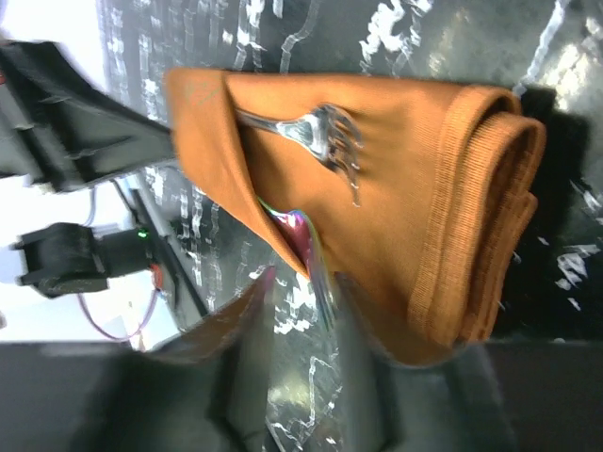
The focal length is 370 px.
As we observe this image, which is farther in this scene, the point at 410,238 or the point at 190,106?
the point at 190,106

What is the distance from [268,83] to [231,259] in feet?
0.53

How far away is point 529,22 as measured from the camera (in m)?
0.09

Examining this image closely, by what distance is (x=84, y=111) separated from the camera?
25.2 centimetres

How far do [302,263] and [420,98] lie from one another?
99mm

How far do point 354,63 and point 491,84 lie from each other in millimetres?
56

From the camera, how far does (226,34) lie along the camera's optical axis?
21.8cm

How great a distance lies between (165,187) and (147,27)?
164 mm

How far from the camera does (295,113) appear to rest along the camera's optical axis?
16.2 centimetres

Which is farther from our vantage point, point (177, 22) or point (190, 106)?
point (177, 22)

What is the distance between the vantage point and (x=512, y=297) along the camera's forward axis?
10.9 cm

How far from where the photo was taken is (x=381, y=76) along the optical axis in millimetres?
128

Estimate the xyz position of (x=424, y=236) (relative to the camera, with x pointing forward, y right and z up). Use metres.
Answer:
(0.110, 0.036, -0.002)

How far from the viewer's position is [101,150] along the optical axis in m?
0.27

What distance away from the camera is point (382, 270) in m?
0.13

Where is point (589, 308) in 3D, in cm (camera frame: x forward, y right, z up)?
(9.3, 7.2, -2.0)

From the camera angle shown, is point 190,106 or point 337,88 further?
point 190,106

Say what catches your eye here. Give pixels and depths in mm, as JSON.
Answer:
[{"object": "purple-green utensil", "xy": [316, 252], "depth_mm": 168}]
